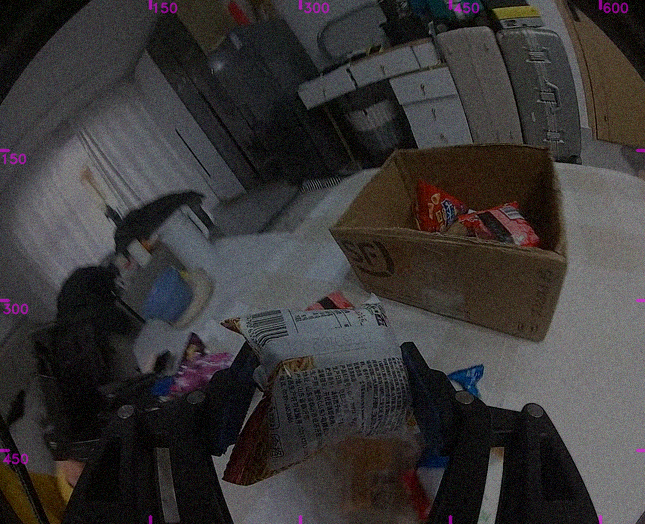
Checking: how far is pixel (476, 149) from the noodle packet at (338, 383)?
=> About 27.4 cm.
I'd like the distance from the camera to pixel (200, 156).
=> About 256.5 cm.
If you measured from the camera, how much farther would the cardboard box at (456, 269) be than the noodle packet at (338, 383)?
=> About 8.7 cm.
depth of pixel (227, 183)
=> About 278.4 cm.
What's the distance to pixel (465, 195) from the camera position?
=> About 27.5 cm.
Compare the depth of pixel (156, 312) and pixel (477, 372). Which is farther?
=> Pixel (156, 312).
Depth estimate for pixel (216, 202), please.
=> About 308.9 cm.
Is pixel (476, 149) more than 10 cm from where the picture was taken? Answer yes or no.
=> Yes.
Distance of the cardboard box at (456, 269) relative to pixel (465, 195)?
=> About 15.8 cm.
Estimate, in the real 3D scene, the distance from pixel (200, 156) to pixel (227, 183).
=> About 47.0 cm.
